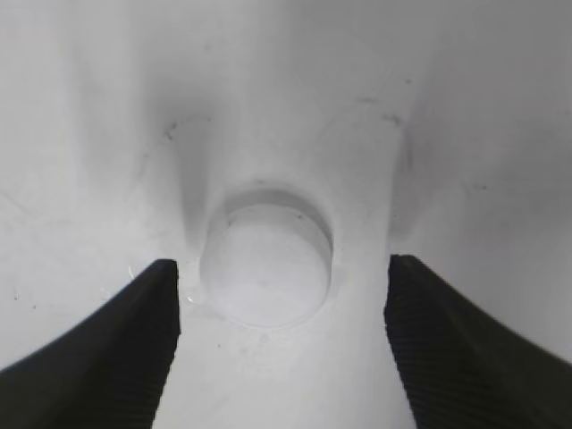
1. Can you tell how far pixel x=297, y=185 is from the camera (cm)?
12.8 centimetres
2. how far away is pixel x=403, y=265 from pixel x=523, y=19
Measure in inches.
2.5 inches
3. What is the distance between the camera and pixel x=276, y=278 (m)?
0.131 metres
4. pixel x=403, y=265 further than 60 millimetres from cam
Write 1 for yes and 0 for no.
1
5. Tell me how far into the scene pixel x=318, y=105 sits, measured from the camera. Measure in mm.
116 millimetres
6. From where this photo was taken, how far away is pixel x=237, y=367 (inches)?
6.4 inches
